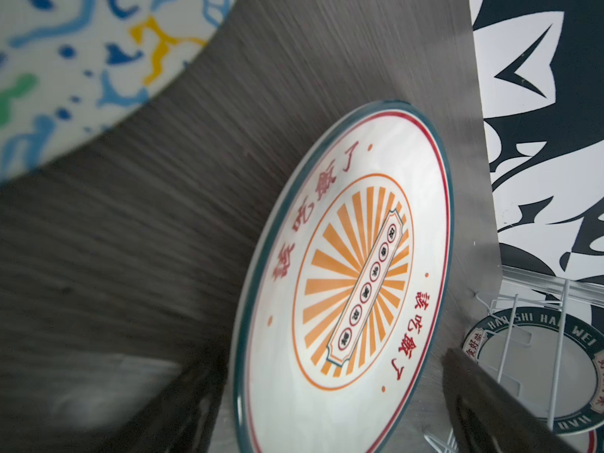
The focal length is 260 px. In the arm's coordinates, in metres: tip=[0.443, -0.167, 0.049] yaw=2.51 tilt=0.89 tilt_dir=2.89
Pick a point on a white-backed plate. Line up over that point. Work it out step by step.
White-backed plate: at (345, 289)
Going straight down, the gripper lands at: (283, 337)
Gap right in the picture ≈ 0.045 m
Gap up in the picture ≈ 0.004 m
Picture right, in the arm's axes = (cos(yaw), sin(yaw)) = (cos(2.51), sin(2.51)) = (-0.807, 0.590)
Picture up, in the arm's axes = (-sin(yaw), cos(yaw)) = (-0.590, -0.807)
Move = gap right × picture right + gap up × picture up = 0.045 × (-0.807, 0.590) + 0.004 × (-0.590, -0.807) = (-0.039, 0.023) m
Target = tip + move = (0.443, -0.167) + (-0.039, 0.023) = (0.404, -0.144) m
Distance to move = √((-0.039)² + 0.023²) = 0.045 m
Already lined up (within 0.02 m)? 0.045 ≥ 0.02, so no
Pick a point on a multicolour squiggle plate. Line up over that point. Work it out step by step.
Multicolour squiggle plate: at (60, 65)
Going straight down, the gripper lands at: (283, 337)
Gap right in the picture ≈ -0.057 m
Gap up in the picture ≈ 0.086 m
Picture right, in the arm's axes = (cos(yaw), sin(yaw)) = (cos(2.51), sin(2.51)) = (-0.807, 0.590)
Picture up, in the arm's axes = (-sin(yaw), cos(yaw)) = (-0.590, -0.807)
Move = gap right × picture right + gap up × picture up = -0.057 × (-0.807, 0.590) + 0.086 × (-0.590, -0.807) = (-0.005, -0.103) m
Target = tip + move = (0.443, -0.167) + (-0.005, -0.103) = (0.438, -0.270) m
Distance to move = √((-0.005)² + (-0.103)²) = 0.103 m
Already lined up (within 0.02 m)? 0.103 ≥ 0.02, so no
